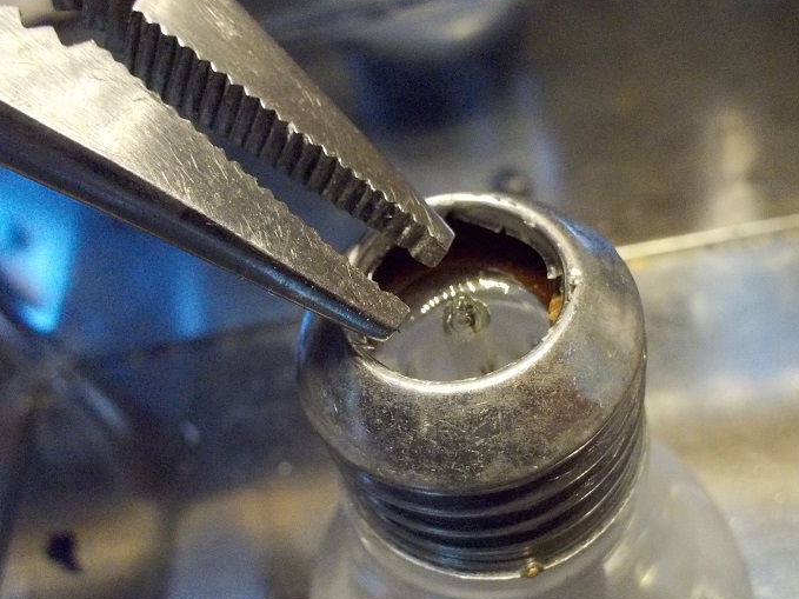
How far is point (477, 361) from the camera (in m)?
0.05
